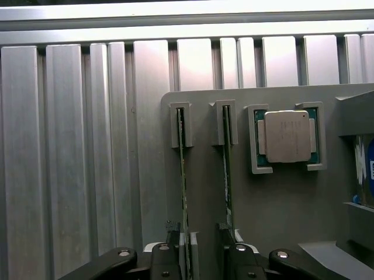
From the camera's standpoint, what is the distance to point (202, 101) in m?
0.205

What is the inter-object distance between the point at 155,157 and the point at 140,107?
0.046 meters

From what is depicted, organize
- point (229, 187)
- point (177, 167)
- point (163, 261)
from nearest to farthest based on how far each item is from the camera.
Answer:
1. point (163, 261)
2. point (229, 187)
3. point (177, 167)

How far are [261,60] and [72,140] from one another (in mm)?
189

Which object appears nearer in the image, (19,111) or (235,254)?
(235,254)

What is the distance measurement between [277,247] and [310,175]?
69mm

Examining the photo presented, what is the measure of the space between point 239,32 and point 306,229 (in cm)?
19.0

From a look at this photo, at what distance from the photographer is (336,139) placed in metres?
0.207

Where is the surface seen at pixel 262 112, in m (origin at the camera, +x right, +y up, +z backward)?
(0.064, 0.025, -0.193)

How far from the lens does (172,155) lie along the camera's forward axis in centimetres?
20.4

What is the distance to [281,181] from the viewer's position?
20.3cm

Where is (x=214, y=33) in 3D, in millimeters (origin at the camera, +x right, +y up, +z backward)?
(26, 101, -213)

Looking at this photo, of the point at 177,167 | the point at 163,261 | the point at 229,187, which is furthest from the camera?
the point at 177,167

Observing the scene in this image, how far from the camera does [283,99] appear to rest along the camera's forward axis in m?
0.206

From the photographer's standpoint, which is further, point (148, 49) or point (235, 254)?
point (148, 49)

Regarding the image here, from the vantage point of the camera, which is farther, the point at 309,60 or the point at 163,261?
the point at 309,60

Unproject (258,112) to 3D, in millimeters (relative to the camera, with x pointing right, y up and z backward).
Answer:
(61, 25, -194)

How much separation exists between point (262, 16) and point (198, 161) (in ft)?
0.495

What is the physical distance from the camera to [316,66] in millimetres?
214

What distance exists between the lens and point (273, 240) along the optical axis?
202mm

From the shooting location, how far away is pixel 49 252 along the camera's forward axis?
0.203 m

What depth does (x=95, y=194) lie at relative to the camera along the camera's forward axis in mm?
206

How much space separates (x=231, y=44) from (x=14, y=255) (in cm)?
27.3
